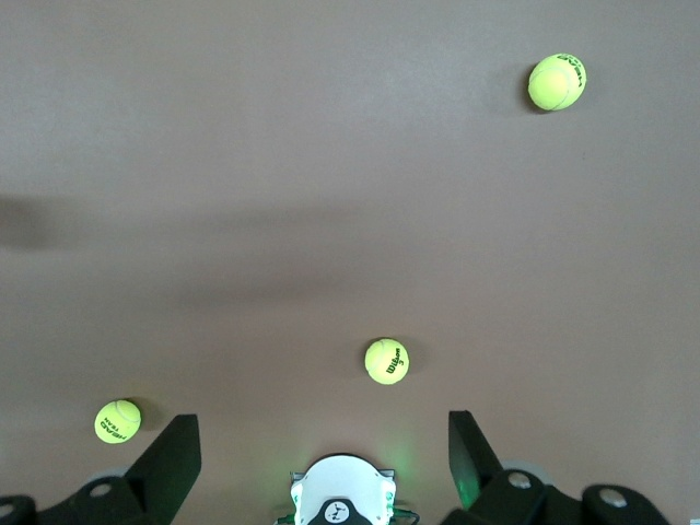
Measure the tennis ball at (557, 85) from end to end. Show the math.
True size ≈ 6.6 cm
Opposite edges: (557, 54), (557, 109)
Apparent size = 109 − 54 = 55 px
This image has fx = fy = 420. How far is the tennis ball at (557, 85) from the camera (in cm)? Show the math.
Depth = focal length × true size ÷ apparent size = 420 × 6.6 ÷ 55 = 50.4 cm
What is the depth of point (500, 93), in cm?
57.7
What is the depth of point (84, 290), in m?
0.676
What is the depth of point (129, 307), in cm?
68.3
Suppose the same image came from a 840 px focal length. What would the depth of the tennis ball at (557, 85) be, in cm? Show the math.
Depth = focal length × true size ÷ apparent size = 840 × 6.6 ÷ 55 = 100.8 cm
